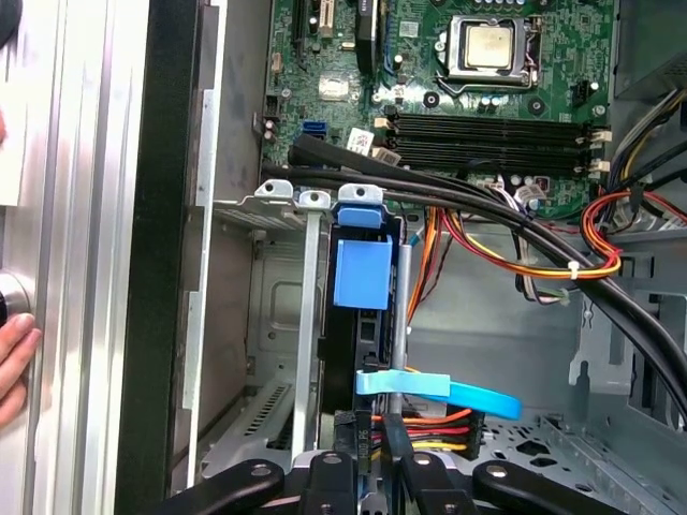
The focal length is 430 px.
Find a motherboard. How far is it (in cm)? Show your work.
Position in the image: (480, 90)
Edge pixels: (266, 100), (607, 110)
Apparent size = √((607 − 266)² + (110 − 100)²) = 341 px
Physical size ≈ 24.2 cm
Depth = focal length × physical size / apparent size = 430 × 24.2 / 341 = 30.5 cm
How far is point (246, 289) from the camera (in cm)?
30.7
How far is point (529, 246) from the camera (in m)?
0.25
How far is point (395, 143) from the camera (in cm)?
29.5
